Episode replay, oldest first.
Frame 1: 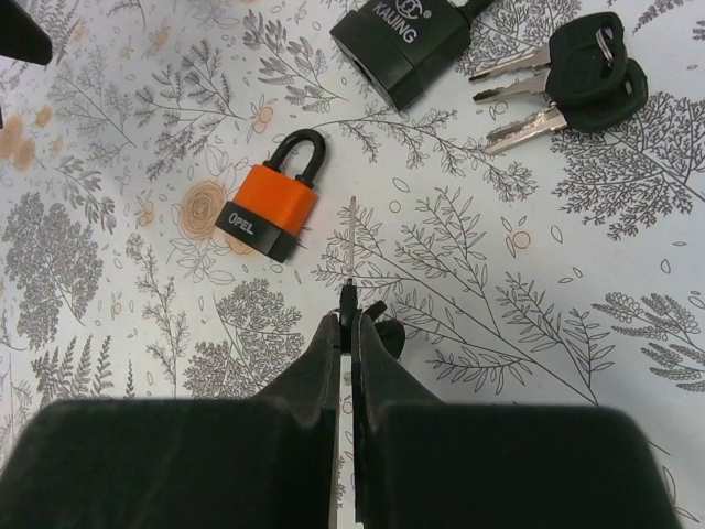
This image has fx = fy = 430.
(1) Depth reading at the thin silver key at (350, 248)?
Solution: 0.219 metres
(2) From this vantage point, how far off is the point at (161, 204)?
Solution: 0.293 metres
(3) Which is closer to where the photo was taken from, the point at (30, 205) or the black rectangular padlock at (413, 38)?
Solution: the black rectangular padlock at (413, 38)
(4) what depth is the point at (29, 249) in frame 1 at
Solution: 0.355 metres
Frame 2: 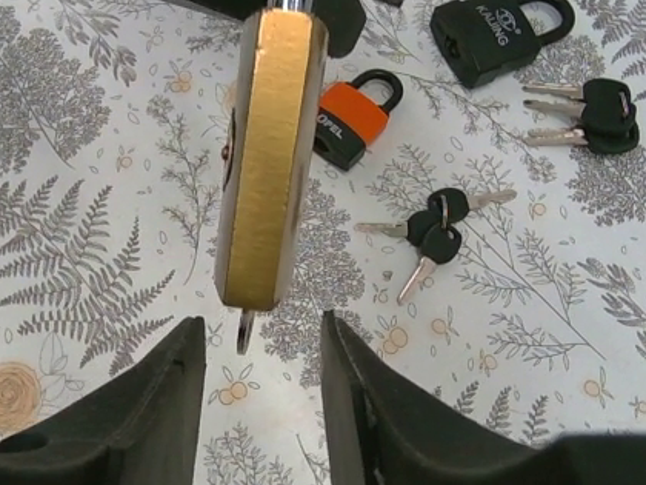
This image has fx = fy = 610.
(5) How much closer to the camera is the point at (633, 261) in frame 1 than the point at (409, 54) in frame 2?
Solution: 0.245 metres
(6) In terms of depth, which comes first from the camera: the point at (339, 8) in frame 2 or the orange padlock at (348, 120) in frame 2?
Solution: the point at (339, 8) in frame 2
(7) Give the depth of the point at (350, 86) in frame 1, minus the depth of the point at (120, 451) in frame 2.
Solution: 0.173 metres
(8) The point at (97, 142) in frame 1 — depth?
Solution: 0.340 metres
